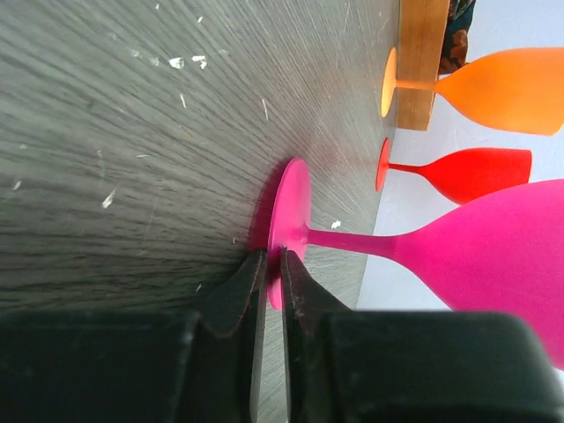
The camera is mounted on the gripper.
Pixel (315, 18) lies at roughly 162 mm from the camera.
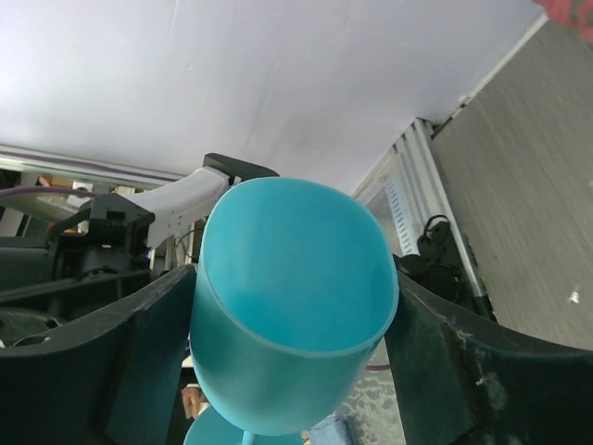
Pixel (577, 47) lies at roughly 410 mm from the camera.
